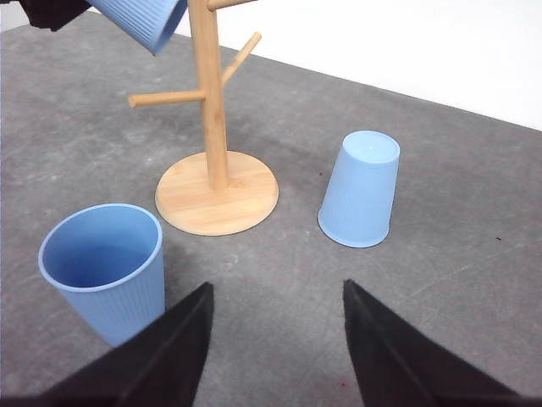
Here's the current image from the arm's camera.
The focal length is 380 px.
**Question:** nearer the camera? the point at x=55, y=236 or the point at x=495, y=27
[A] the point at x=495, y=27 [B] the point at x=55, y=236
**Answer:** B

**Question:** What's the depth of the point at x=198, y=123 in this frame?
[A] 1335 mm [B] 1992 mm [C] 895 mm [D] 600 mm
**Answer:** D

**Question:** The point at x=33, y=242 is how far from the camera?
[A] 209 mm [B] 53 mm [C] 105 mm [D] 416 mm
**Answer:** D

